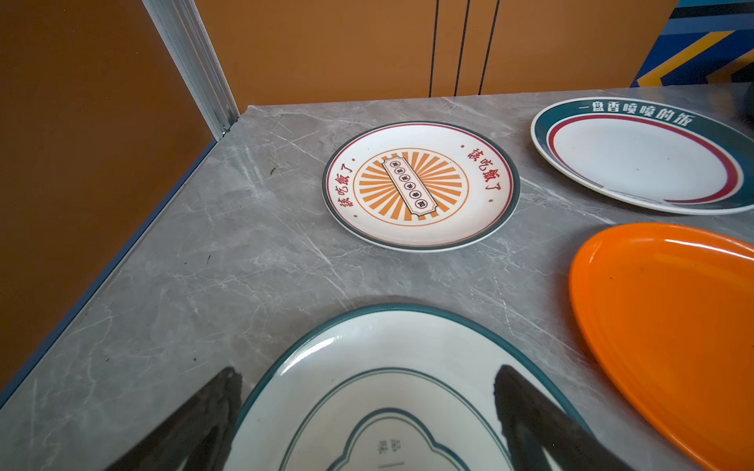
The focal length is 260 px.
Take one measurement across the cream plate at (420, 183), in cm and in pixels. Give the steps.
Actual span ~ 17.6 cm
Edges: (323, 186), (519, 186)
Apparent span = 519 - 323 = 196 px
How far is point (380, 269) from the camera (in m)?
0.209
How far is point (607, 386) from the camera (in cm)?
14.7
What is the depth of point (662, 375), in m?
0.147
